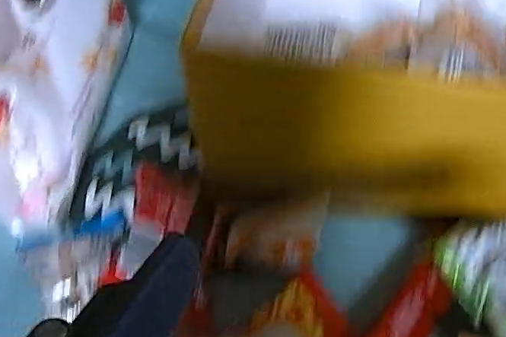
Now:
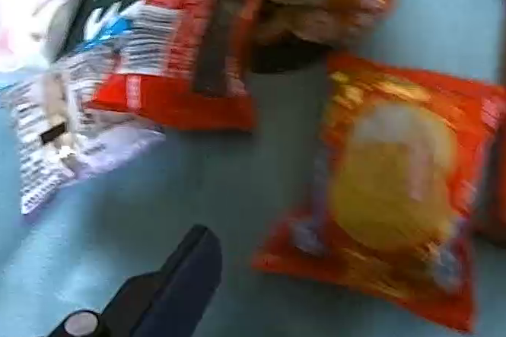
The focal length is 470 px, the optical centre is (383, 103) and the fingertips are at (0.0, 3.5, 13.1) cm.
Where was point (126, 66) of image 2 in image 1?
[124, 266]
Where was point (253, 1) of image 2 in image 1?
[216, 228]
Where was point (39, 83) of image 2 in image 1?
[56, 254]
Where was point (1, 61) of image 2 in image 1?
[19, 221]
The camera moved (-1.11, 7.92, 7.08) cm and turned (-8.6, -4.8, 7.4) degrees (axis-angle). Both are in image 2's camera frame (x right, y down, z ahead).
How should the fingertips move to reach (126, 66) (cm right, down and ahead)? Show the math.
Match in image 1: (124, 266)
Lens distortion: too large to triangulate
Depth by eye ≈ 14.9 cm
Right of the camera ≈ -9.1 cm
Down from the camera ≈ -1.3 cm
From the fingertips = (right, down, depth) - fingertips = (-9.1, -1.3, 14.9) - (0.0, 3.5, 13.1) = (-9.1, -4.8, 1.8) cm
Between the fingers? no
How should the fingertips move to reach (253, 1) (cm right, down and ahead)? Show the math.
Match in image 1: (216, 228)
Lens distortion: too large to triangulate
Depth by eye ≈ 17.2 cm
Right of the camera ≈ -4.9 cm
Down from the camera ≈ -3.9 cm
From the fingertips = (right, down, depth) - fingertips = (-4.9, -3.9, 17.2) - (0.0, 3.5, 13.1) = (-4.9, -7.4, 4.1) cm
Between the fingers? no
